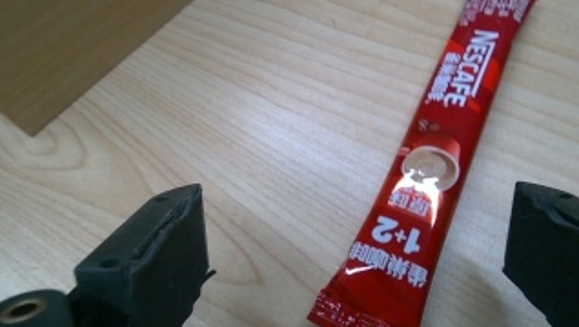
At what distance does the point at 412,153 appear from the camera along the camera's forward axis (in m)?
0.118

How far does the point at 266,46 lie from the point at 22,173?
9.8cm

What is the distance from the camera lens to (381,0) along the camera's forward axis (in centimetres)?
17.0

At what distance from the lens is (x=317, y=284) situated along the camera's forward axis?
0.110 metres

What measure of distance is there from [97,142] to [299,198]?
77 millimetres

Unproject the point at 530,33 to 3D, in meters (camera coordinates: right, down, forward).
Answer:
(0.096, -0.052, 0.150)

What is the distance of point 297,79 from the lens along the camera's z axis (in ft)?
0.498

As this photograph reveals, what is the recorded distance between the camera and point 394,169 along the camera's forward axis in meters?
0.117

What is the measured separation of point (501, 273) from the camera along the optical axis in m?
0.105

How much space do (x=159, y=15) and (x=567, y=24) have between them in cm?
16.7

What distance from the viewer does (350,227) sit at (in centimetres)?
11.8

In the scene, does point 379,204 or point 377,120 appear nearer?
point 379,204

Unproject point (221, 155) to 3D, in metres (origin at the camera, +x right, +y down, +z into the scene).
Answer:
(-0.023, -0.003, 0.138)

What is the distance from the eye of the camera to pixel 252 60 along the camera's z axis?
15.9 centimetres

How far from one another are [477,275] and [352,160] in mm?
51

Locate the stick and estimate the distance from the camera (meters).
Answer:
(428, 166), 0.114 meters

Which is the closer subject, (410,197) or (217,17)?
(410,197)
